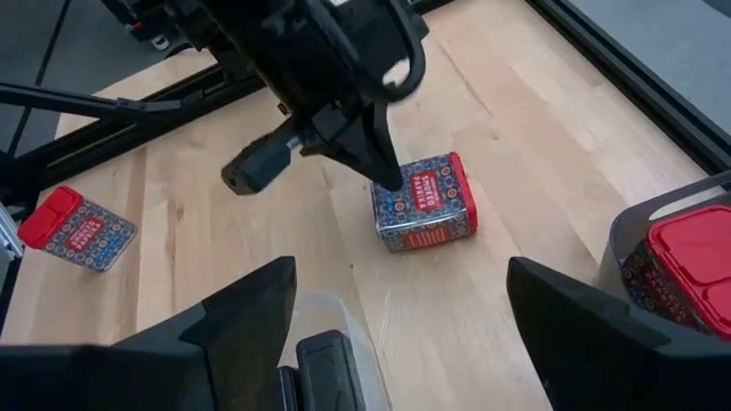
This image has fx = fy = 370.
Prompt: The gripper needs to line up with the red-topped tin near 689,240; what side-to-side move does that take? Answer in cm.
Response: Estimate: 16 cm to the right.

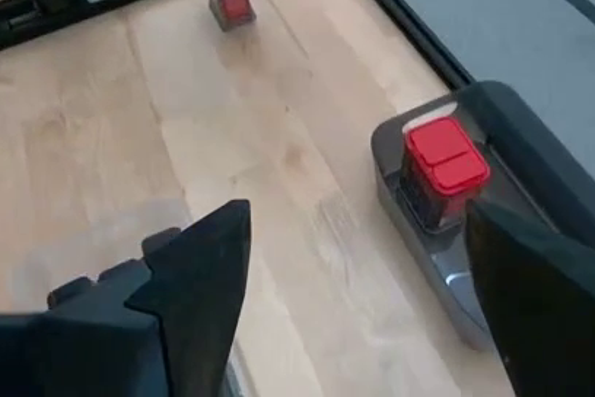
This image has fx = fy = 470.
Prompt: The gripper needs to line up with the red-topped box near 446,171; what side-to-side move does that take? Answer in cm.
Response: Estimate: 9 cm to the right.

